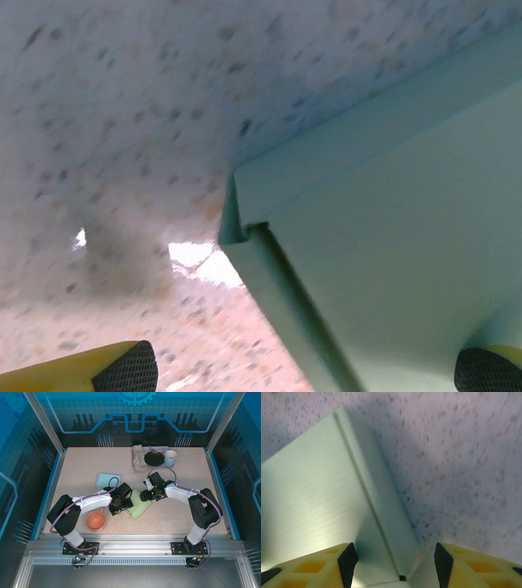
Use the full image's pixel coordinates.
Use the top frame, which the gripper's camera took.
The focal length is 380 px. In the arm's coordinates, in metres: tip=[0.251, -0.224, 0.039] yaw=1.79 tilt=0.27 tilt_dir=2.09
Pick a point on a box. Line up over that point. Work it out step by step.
Box: pixel (434, 234)
Spot straight below the gripper: (290, 298)
Error right in the picture ≈ 0.026 m
Error up in the picture ≈ 0.034 m
Picture right, in the arm's axes = (cos(yaw), sin(yaw)) = (cos(1.79), sin(1.79)) = (-0.217, 0.976)
Picture up, in the arm's axes = (-sin(yaw), cos(yaw)) = (-0.976, -0.217)
Move = error right · picture right + error up · picture up = 0.026 · (-0.217, 0.976) + 0.034 · (-0.976, -0.217) = (-0.039, 0.018) m
Goal = tip + move = (0.251, -0.224) + (-0.039, 0.018) = (0.212, -0.206) m
Length of the move = √((-0.039)² + 0.018²) = 0.043 m
Lined up to begin with (within 0.02 m)? 0.043 ≥ 0.02, so no
